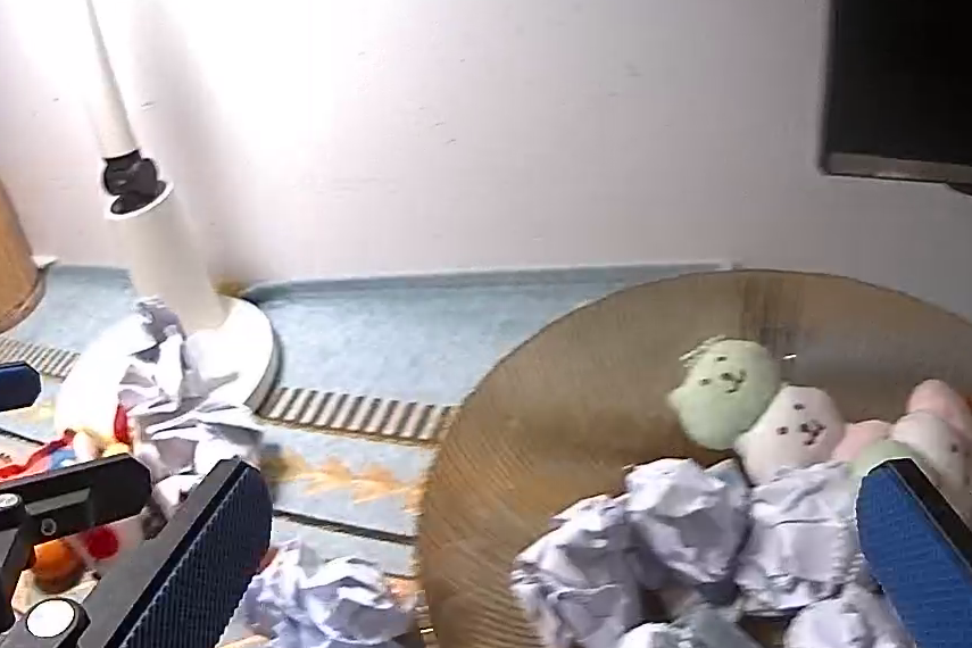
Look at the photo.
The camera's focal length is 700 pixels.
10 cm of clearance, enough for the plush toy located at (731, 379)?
Yep
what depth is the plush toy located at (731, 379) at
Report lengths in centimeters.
About 26.4 cm
